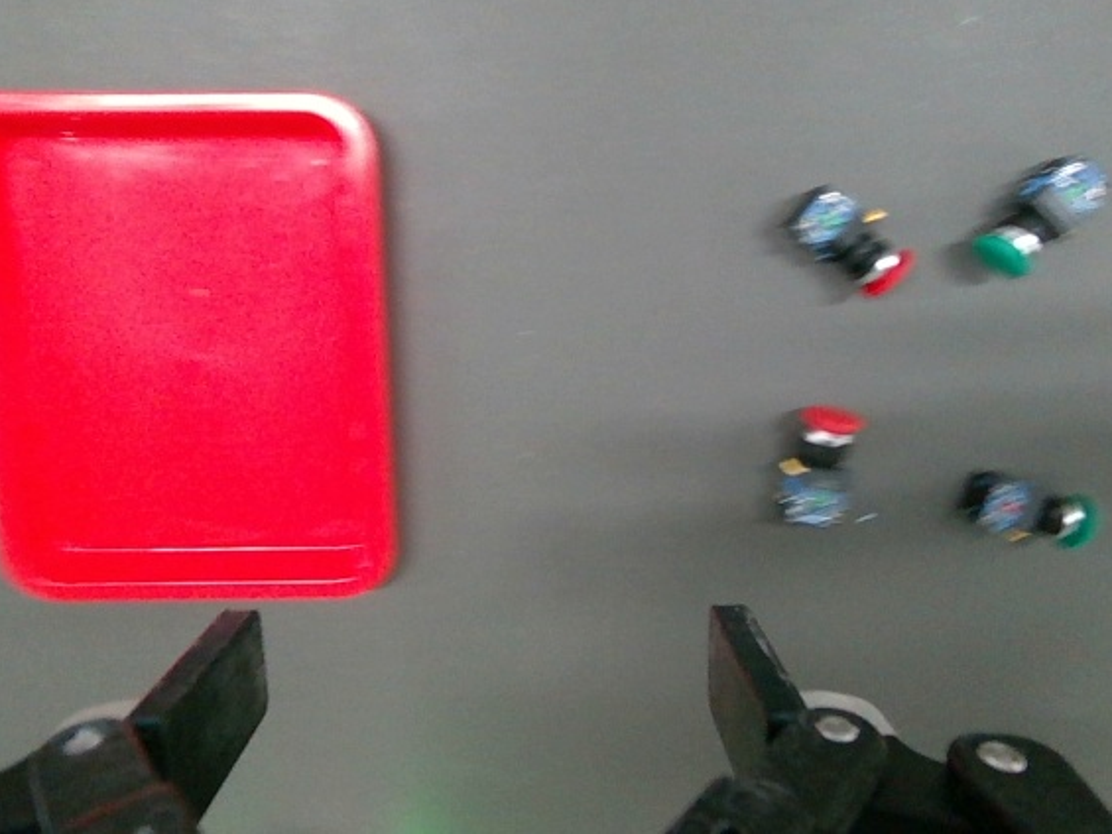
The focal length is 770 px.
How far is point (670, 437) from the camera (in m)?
0.537
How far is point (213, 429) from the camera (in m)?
0.527
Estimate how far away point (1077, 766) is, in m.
0.599
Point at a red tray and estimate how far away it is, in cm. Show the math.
Pixel: (168, 343)
Edge pixels: (153, 94), (177, 597)
Size in pixels = √((177 − 153)² + (597 − 94)²) = 504 px
True size ≈ 33.6 cm
Depth = focal length × true size ÷ size in pixels = 770 × 33.6 ÷ 504 = 51.3 cm
